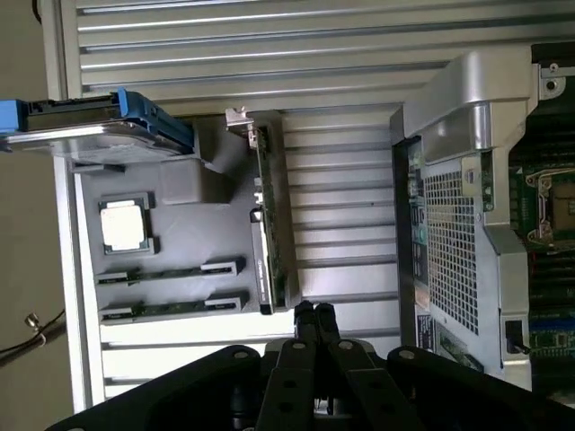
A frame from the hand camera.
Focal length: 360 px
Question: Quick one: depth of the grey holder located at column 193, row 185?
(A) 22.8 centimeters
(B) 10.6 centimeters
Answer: A

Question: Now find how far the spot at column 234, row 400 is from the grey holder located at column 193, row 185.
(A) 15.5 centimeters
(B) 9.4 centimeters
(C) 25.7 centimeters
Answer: A

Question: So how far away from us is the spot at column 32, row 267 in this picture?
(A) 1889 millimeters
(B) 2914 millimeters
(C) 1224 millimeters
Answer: C

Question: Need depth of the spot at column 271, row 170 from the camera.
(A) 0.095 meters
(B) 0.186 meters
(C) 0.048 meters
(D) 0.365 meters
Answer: D

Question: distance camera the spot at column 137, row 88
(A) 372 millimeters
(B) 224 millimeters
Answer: A

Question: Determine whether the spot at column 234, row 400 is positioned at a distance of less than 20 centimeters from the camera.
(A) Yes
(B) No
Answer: A

